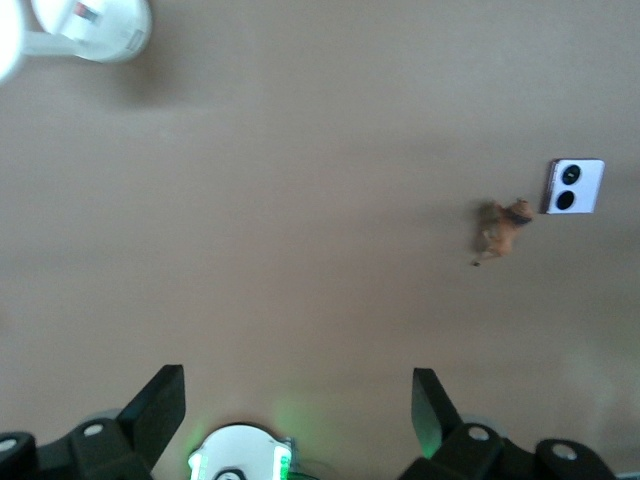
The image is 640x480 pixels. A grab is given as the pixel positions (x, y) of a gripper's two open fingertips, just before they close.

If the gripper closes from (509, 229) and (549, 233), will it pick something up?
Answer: No

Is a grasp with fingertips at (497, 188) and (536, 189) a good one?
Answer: No

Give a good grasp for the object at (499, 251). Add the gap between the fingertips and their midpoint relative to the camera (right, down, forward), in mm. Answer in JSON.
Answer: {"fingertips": [[483, 233], [521, 234]], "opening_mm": 60, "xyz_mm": [275, -16, 591]}

